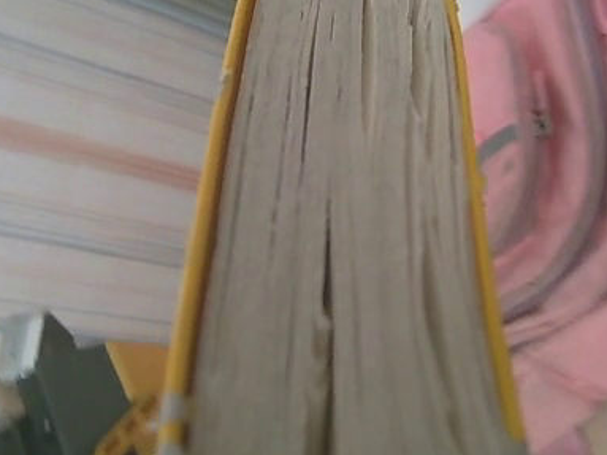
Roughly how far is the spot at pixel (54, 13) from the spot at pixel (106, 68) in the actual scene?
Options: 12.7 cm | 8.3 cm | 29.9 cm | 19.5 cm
8.3 cm
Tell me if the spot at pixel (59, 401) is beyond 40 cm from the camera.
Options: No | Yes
No
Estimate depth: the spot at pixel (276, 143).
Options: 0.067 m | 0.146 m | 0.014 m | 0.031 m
0.067 m
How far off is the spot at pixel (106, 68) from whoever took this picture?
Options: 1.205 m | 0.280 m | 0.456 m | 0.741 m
0.741 m
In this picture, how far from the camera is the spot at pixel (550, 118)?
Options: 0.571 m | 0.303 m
0.303 m
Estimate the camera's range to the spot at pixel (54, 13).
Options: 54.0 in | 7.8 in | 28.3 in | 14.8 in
28.3 in
